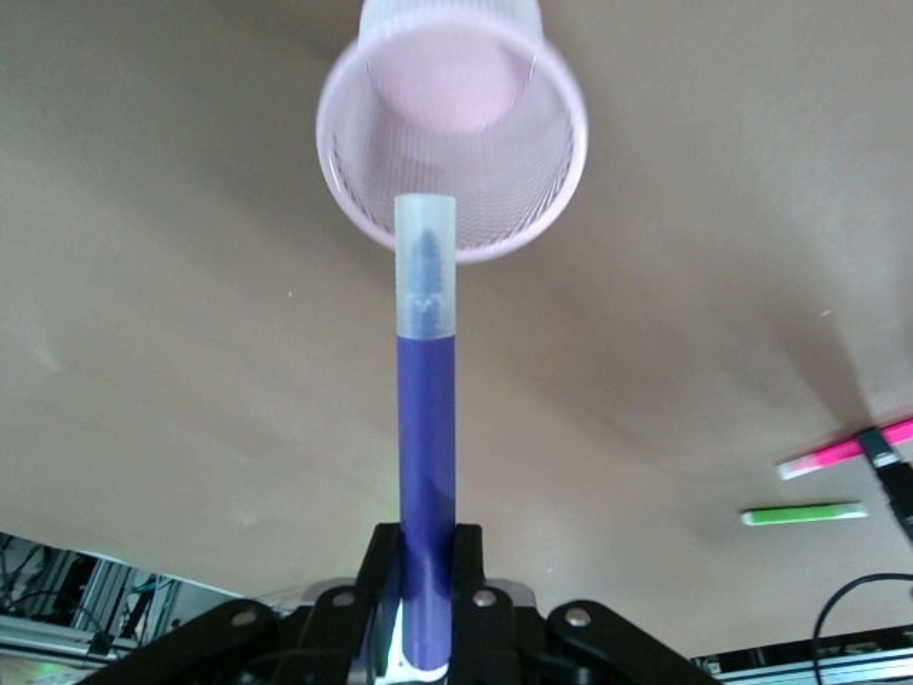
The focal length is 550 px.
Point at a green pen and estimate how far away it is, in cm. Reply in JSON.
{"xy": [803, 514], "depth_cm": 61.6}
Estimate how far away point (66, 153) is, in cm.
28.8
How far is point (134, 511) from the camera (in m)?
0.60
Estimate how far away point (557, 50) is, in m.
0.25
